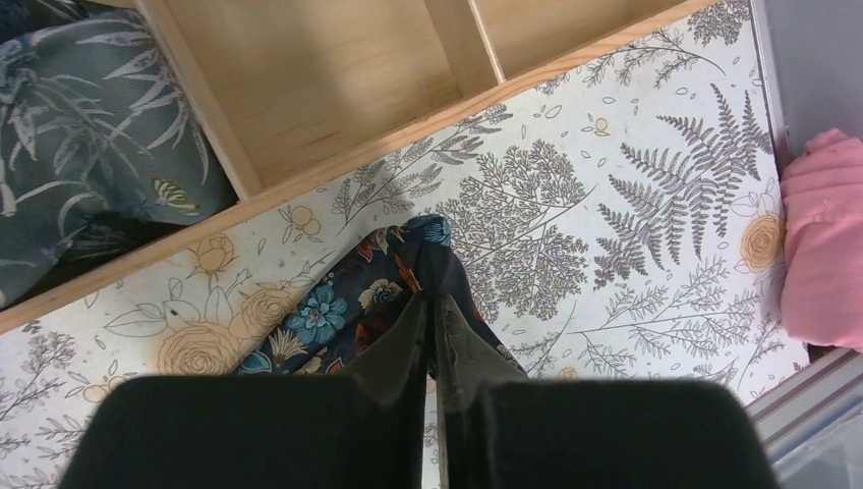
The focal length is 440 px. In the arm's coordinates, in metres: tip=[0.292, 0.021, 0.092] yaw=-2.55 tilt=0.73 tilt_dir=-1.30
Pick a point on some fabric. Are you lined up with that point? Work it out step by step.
Fabric: at (385, 275)
Spot straight below the gripper: (393, 257)
Offset right in the image ~ -0.005 m
Offset up in the image ~ -0.009 m
Image right, in the arm's axes = (cos(yaw), sin(yaw)) = (cos(-2.55), sin(-2.55)) = (-0.830, -0.558)
Image up, in the arm's axes = (-sin(yaw), cos(yaw)) = (0.558, -0.830)
Move = offset right * image right + offset up * image up = -0.005 * (-0.830, -0.558) + (-0.009) * (0.558, -0.830) = (-0.001, 0.010) m
New position = tip + move = (0.292, 0.021) + (-0.001, 0.010) = (0.291, 0.031) m
Distance to move = sqrt((-0.001)**2 + 0.010**2) = 0.010 m
Lined up (within 0.02 m)? 0.010 < 0.02, so yes
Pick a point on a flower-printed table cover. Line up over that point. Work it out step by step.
Flower-printed table cover: at (600, 185)
Spot straight below the gripper: (393, 257)
Offset right in the image ~ 0.128 m
Offset up in the image ~ 0.033 m
Image right, in the arm's axes = (cos(yaw), sin(yaw)) = (cos(-2.55), sin(-2.55)) = (-0.830, -0.558)
Image up, in the arm's axes = (-sin(yaw), cos(yaw)) = (0.558, -0.830)
Move = offset right * image right + offset up * image up = 0.128 * (-0.830, -0.558) + 0.033 * (0.558, -0.830) = (-0.088, -0.099) m
New position = tip + move = (0.292, 0.021) + (-0.088, -0.099) = (0.204, -0.078) m
Distance to move = sqrt((-0.088)**2 + (-0.099)**2) = 0.132 m
Lined up before the move (within 0.02 m)? 0.132 >= 0.02, so no
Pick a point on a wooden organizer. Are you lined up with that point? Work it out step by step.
Wooden organizer: at (322, 80)
Spot straight below the gripper: (393, 257)
Offset right in the image ~ -0.031 m
Offset up in the image ~ 0.085 m
Image right, in the arm's axes = (cos(yaw), sin(yaw)) = (cos(-2.55), sin(-2.55)) = (-0.830, -0.558)
Image up, in the arm's axes = (-sin(yaw), cos(yaw)) = (0.558, -0.830)
Move = offset right * image right + offset up * image up = -0.031 * (-0.830, -0.558) + 0.085 * (0.558, -0.830) = (0.073, -0.053) m
New position = tip + move = (0.292, 0.021) + (0.073, -0.053) = (0.365, -0.032) m
Distance to move = sqrt(0.073**2 + (-0.053)**2) = 0.090 m
Lined up (within 0.02 m)? 0.090 >= 0.02, so no
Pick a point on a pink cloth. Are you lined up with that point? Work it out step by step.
Pink cloth: at (822, 178)
Spot straight below the gripper: (393, 257)
Offset right in the image ~ 0.284 m
Offset up in the image ~ 0.037 m
Image right, in the arm's axes = (cos(yaw), sin(yaw)) = (cos(-2.55), sin(-2.55)) = (-0.830, -0.558)
Image up, in the arm's axes = (-sin(yaw), cos(yaw)) = (0.558, -0.830)
Move = offset right * image right + offset up * image up = 0.284 * (-0.830, -0.558) + 0.037 * (0.558, -0.830) = (-0.215, -0.189) m
New position = tip + move = (0.292, 0.021) + (-0.215, -0.189) = (0.077, -0.168) m
Distance to move = sqrt((-0.215)**2 + (-0.189)**2) = 0.286 m
Lined up (within 0.02 m)? 0.286 >= 0.02, so no
